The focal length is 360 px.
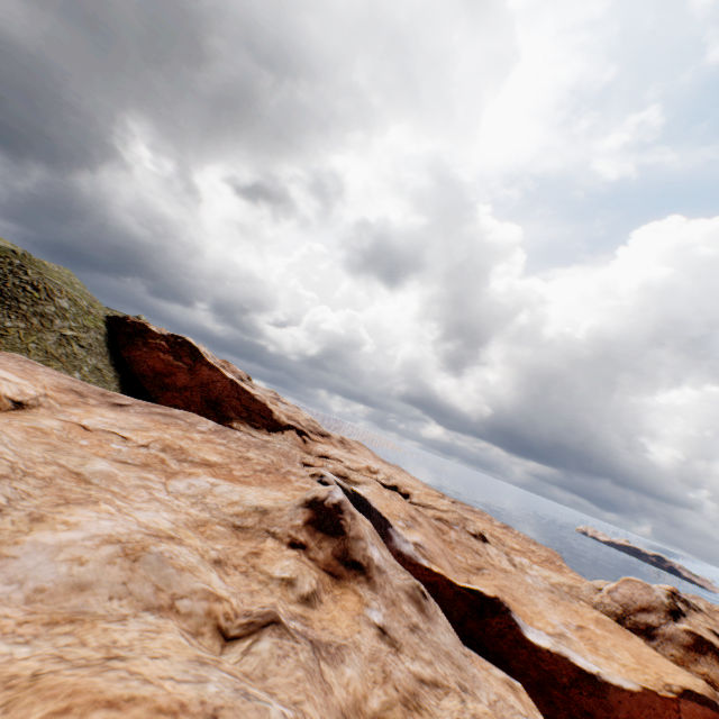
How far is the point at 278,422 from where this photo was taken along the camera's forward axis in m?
47.4

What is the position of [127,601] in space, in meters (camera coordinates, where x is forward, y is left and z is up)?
(8.72, 5.63, -5.87)

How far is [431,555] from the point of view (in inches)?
973

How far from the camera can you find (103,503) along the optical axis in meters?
12.4

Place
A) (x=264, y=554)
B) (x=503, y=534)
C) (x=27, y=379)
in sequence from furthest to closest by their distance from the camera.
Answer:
(x=503, y=534) → (x=27, y=379) → (x=264, y=554)

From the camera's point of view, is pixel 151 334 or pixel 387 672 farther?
pixel 151 334

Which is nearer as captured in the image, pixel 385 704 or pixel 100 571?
pixel 100 571

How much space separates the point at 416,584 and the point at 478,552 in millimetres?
17619

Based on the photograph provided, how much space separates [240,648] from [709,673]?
42.4 meters

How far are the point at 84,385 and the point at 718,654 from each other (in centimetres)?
5598

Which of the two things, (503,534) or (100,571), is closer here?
(100,571)

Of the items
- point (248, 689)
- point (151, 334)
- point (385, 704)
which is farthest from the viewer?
point (151, 334)

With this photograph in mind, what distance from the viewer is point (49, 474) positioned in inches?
503

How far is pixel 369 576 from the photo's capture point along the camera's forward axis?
15992 millimetres

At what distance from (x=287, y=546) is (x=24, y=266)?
42.8 m

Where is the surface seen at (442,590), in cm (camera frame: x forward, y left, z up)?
(2255, -518, -1448)

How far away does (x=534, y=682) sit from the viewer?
20.2m

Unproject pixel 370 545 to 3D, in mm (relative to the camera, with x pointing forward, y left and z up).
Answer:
(17766, -527, -9188)

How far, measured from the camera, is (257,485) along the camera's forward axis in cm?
2247

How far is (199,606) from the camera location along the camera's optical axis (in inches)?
380

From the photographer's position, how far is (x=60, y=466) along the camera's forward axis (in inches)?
535

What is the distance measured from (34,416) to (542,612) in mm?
34424

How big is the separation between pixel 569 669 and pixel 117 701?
930 inches
